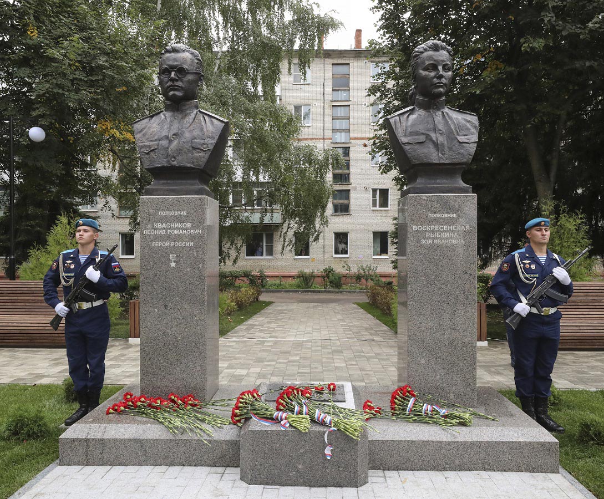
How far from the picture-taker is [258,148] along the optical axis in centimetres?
1545

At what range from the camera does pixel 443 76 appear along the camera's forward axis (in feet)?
13.9

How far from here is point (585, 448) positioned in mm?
3865

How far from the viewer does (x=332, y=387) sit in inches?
157

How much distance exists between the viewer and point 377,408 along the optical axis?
3.80m

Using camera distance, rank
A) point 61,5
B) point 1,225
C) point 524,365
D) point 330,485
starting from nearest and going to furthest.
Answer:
point 330,485, point 524,365, point 61,5, point 1,225

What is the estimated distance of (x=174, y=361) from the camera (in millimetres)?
4191

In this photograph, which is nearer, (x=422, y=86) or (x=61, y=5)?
(x=422, y=86)

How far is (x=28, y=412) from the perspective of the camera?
13.8ft

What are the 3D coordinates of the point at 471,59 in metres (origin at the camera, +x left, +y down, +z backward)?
(-3.72, -4.16, -10.61)

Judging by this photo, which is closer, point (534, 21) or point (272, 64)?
point (534, 21)

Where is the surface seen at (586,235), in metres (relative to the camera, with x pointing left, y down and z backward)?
(-6.40, -0.31, -10.89)

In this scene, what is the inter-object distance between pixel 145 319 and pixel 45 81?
912cm

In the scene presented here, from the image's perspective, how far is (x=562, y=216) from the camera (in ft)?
31.0

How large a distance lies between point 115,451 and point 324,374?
3397 mm

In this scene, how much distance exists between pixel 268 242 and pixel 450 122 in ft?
75.3

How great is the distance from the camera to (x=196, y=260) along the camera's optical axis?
4.17 meters

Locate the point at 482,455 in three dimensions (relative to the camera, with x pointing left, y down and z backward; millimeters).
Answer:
(-1273, 1456, -3422)

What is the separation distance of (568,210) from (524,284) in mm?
9867

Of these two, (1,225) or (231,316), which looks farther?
(1,225)

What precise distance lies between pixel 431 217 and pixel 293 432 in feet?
6.79

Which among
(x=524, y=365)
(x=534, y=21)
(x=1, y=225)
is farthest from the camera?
(x=1, y=225)

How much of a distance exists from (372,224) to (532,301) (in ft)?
74.6
